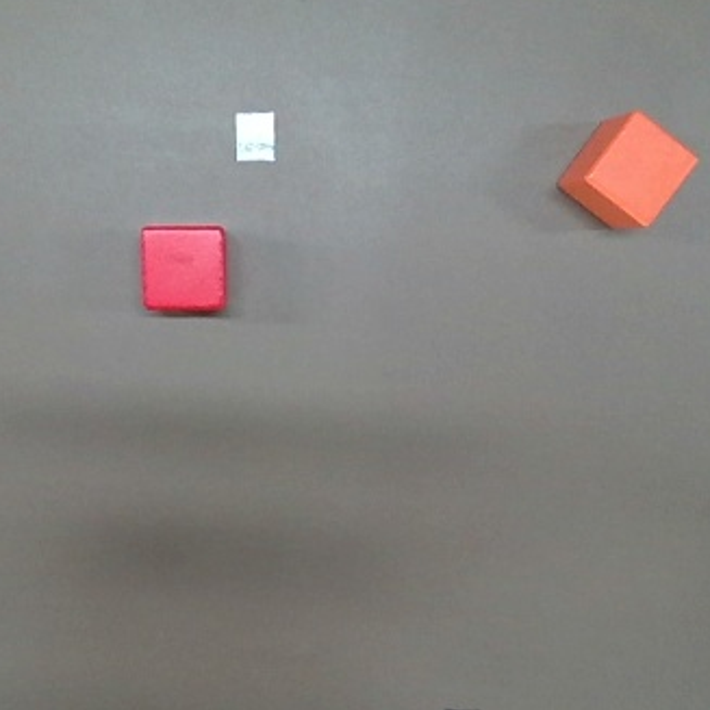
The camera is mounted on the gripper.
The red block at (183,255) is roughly 2.0 in across.
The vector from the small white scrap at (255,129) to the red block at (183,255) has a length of 3.9 in.
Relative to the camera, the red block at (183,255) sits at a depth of 19.8 in.
